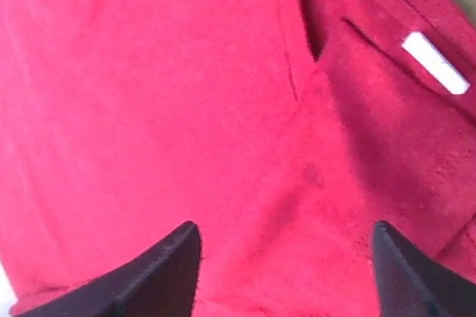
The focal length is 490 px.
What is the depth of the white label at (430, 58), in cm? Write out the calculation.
Physical size ~ 2.8 cm
Endpoints: (408, 36), (464, 92)
Apparent size = sqrt((464 - 408)**2 + (92 - 36)**2) = 79 px
Distance from the camera = focal length * physical size / apparent size = 490 * 2.8 / 79 = 17.4 cm
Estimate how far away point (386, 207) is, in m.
0.221
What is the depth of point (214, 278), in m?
0.328
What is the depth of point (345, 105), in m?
0.217
